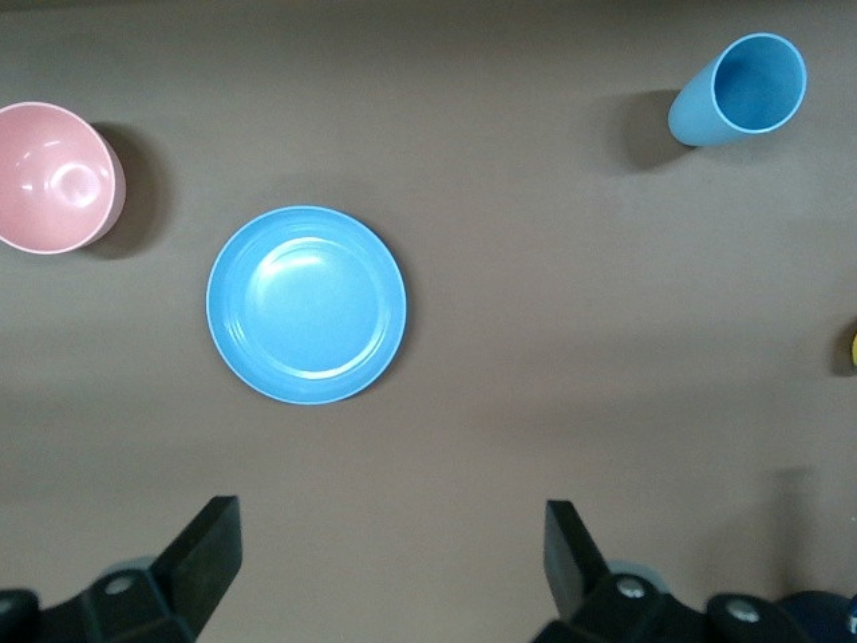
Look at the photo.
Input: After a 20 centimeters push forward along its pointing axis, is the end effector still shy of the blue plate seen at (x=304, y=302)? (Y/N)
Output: Y
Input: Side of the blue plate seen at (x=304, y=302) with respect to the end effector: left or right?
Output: left
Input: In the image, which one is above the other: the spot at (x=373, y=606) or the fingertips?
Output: the fingertips
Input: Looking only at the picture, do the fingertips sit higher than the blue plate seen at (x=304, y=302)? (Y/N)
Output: N
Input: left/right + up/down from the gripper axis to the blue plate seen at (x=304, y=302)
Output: left 11.7 centimeters, up 3.8 centimeters
